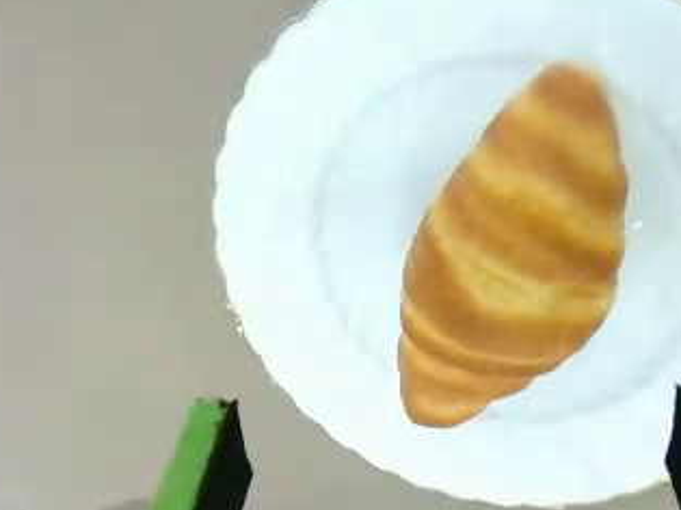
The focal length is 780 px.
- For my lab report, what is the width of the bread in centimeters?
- ~6.8 cm
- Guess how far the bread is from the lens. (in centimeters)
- ~23.3 cm
